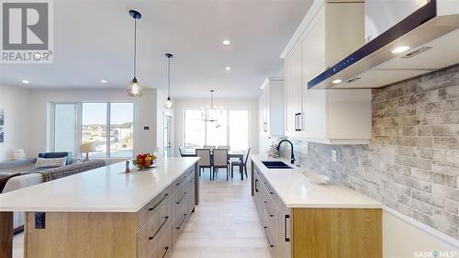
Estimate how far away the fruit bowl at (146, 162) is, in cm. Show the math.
Opposite edges: (133, 160), (156, 159)
Actual size ≈ 31.2 cm
Size in the image = √((156 − 133)² + (160 − 159)²) = 23 px
Focal length ≈ 210 px
Depth = focal length × actual size / size in the image = 210 × 31.2 / 23 = 284.9 cm
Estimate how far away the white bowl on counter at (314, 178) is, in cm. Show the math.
Opposite edges: (302, 172), (329, 181)
Actual size ≈ 27.8 cm
Size in the image = √((329 − 302)² + (181 − 172)²) = 28 px
Depth = focal length × actual size / size in the image = 210 × 27.8 / 28 = 208.5 cm
